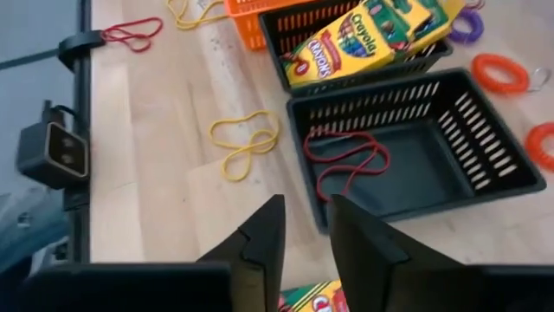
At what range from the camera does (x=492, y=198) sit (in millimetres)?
187

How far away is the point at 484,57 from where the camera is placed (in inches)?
11.78

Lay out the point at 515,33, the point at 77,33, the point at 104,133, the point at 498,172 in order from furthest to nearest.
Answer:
the point at 77,33
the point at 515,33
the point at 104,133
the point at 498,172

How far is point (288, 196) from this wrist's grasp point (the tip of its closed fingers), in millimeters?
141

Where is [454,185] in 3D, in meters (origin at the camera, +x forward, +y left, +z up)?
(0.241, -0.154, -0.024)

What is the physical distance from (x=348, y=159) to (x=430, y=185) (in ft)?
0.242

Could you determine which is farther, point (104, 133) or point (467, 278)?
point (104, 133)

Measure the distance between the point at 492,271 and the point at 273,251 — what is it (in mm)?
43

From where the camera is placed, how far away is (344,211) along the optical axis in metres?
0.087

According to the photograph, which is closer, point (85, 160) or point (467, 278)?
point (467, 278)

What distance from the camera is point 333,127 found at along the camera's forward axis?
10.31 inches

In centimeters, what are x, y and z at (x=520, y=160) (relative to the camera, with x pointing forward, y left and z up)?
(19.4, -17.0, -0.3)

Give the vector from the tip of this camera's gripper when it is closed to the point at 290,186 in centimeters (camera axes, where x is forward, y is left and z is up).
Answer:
(14.4, 0.0, -0.8)

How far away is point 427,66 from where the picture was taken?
0.835ft

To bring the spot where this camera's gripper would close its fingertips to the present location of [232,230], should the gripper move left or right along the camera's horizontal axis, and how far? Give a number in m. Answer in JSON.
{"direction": "left", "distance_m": 0.050}

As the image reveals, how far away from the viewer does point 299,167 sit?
0.859ft

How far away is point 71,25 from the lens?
41.7cm

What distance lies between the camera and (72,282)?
1.37 inches

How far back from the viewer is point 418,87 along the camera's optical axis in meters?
0.240

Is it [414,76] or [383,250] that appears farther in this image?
[414,76]

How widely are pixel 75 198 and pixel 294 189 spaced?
205 millimetres

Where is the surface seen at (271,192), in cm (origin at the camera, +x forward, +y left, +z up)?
(25.2, 0.6, -3.2)

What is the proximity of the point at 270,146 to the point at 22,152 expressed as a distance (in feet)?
0.678

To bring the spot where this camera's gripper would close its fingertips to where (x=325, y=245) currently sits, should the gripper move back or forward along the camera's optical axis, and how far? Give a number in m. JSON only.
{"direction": "forward", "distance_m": 0.118}

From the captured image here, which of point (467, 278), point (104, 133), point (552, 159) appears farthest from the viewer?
point (104, 133)

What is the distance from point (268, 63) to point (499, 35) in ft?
0.893

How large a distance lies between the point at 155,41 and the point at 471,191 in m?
0.392
